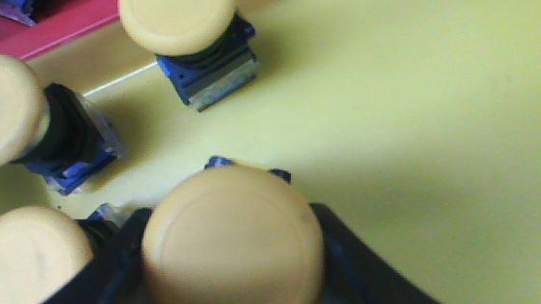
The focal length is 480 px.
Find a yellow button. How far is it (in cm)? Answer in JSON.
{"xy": [234, 243], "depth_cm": 9.1}
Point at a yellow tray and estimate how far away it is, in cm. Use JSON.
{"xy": [396, 96], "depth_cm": 21.1}
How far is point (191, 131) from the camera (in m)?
0.220
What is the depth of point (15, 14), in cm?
23.2
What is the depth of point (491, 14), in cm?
21.6
